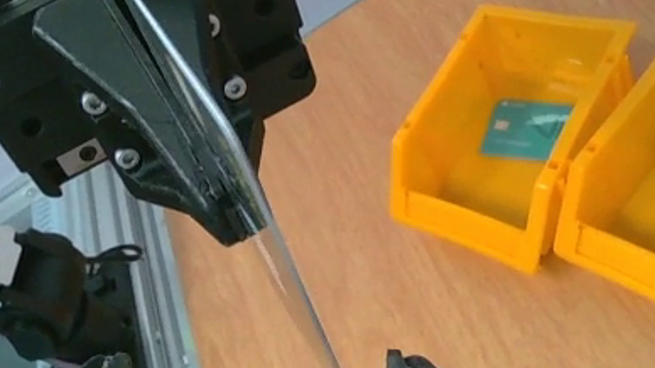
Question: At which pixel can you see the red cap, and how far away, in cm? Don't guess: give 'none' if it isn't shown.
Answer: none

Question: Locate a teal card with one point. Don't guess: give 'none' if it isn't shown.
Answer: column 529, row 129

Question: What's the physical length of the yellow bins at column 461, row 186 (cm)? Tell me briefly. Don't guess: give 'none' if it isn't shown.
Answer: 18.2 cm.

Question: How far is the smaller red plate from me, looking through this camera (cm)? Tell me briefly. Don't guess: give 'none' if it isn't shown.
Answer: none

